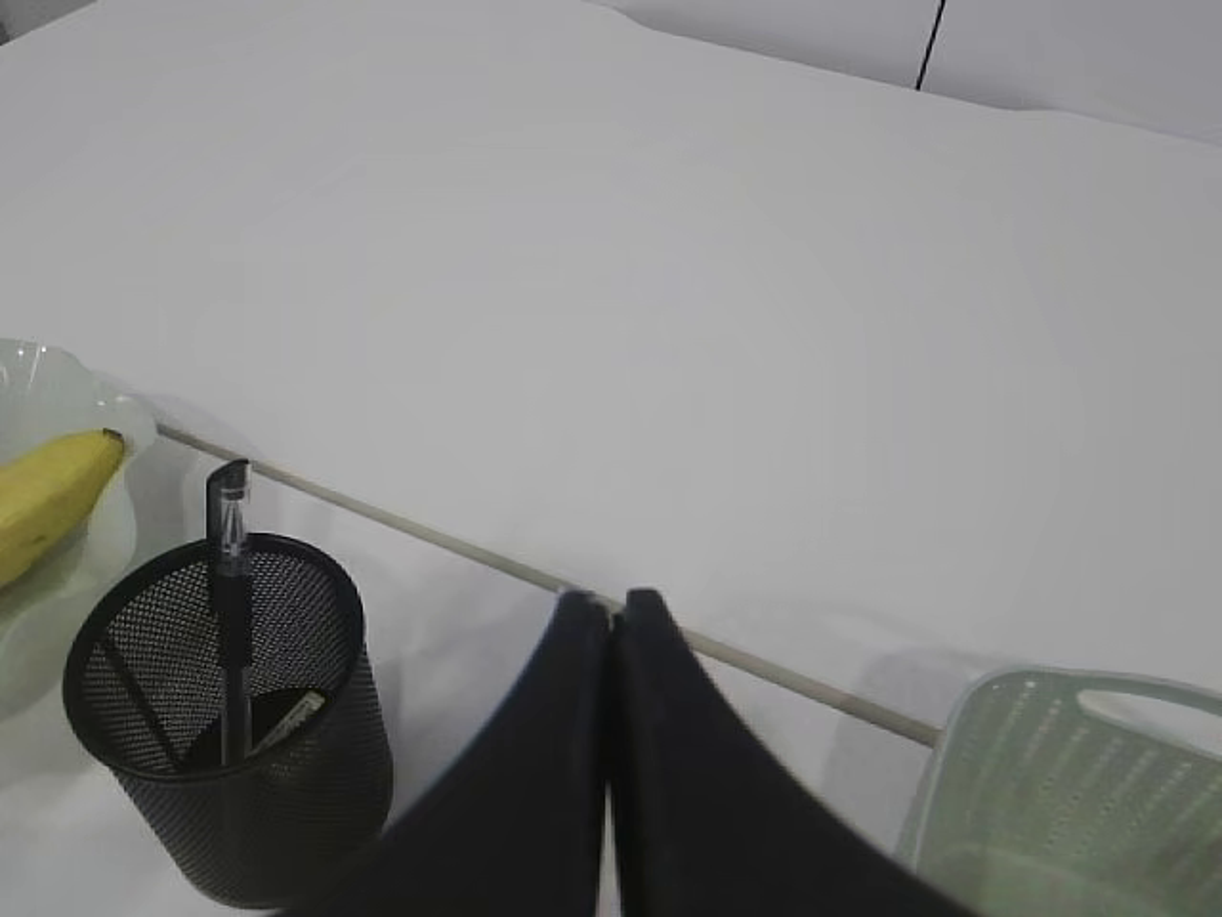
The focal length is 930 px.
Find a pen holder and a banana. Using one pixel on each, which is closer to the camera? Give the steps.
Pen holder: pixel (226, 717), depth ≈ 30.7 cm
Banana: pixel (50, 501), depth ≈ 38.9 cm
Depths: 30.7 < 38.9
Answer: pen holder
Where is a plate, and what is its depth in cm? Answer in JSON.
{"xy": [39, 371], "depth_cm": 43.8}
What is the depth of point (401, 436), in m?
0.49
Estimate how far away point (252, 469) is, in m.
0.47
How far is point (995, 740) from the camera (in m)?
0.32
